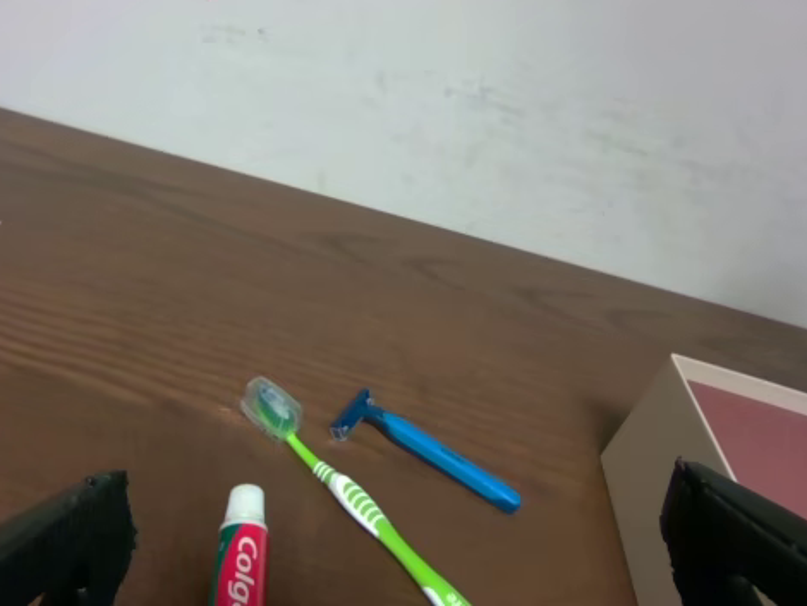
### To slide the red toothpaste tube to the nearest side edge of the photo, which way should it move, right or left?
left

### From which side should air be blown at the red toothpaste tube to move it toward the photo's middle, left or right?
left

